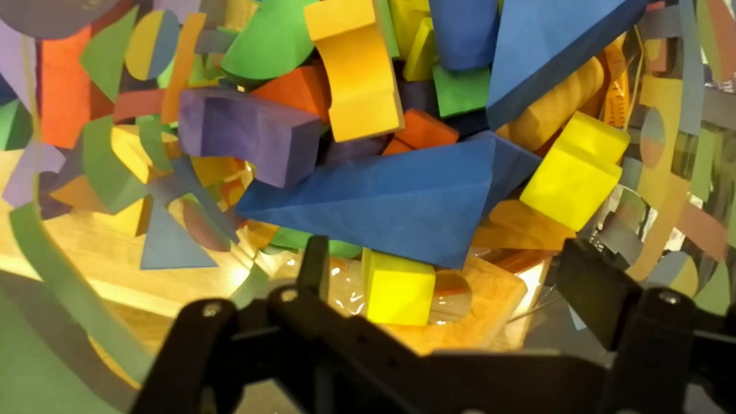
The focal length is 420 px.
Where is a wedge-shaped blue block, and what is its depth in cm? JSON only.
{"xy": [555, 33], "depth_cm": 20.2}
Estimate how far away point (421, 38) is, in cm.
25.7
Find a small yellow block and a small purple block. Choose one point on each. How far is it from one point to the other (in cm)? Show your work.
Small yellow block: pixel (399, 278), depth ~ 24.6 cm
Small purple block: pixel (236, 125), depth ~ 24.8 cm
Offset in the image plane ~ 13.1 cm
Depth offset = 24.8 - 24.6 = 0.2 cm
Distance = sqrt(offset in the image plane**2 + depth offset**2) = sqrt(13.1**2 + 0.2**2) = 13.1 cm
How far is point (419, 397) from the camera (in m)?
0.07
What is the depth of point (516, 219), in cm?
27.1
